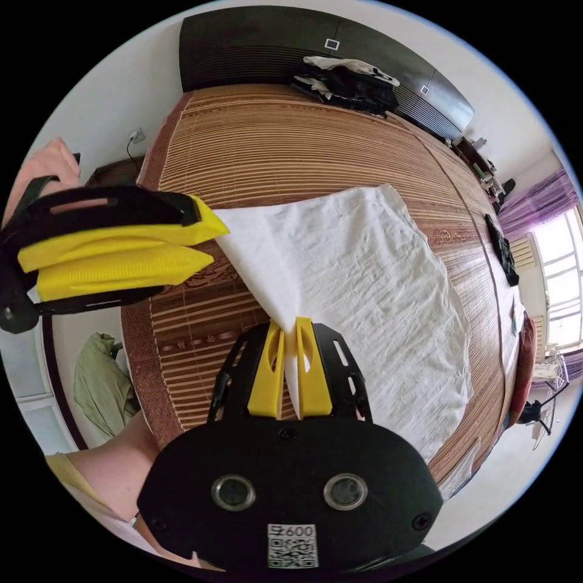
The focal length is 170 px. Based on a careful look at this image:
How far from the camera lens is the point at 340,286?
0.23m

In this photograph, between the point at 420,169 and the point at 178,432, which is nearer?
the point at 178,432

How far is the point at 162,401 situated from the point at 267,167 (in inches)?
16.45

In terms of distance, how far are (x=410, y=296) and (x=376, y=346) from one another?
11.2 cm

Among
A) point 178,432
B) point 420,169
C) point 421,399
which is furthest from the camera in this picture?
point 420,169

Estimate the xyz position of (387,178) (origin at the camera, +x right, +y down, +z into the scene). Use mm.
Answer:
(231, -293, 313)

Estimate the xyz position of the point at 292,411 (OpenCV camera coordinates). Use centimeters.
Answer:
(0.0, 15.1, 20.1)

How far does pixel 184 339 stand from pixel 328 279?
0.689 ft

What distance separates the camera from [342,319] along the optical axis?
0.23 metres

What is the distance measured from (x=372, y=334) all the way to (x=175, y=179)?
430mm

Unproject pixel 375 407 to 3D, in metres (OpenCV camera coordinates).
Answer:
(0.133, 0.172, 0.219)

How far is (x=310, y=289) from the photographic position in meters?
0.23

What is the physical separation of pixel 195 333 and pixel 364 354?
23.4cm

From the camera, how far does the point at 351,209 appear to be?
10.16 inches

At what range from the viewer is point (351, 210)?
0.844 feet

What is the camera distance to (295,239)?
23.1cm

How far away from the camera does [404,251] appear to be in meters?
0.27

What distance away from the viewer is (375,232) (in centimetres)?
26.0

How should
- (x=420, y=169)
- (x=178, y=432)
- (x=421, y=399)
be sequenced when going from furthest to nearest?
(x=420, y=169) → (x=421, y=399) → (x=178, y=432)

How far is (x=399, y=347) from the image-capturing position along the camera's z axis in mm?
239

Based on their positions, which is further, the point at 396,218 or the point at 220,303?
the point at 396,218

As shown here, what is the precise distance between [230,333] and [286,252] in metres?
0.13

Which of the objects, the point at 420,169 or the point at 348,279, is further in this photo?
the point at 420,169
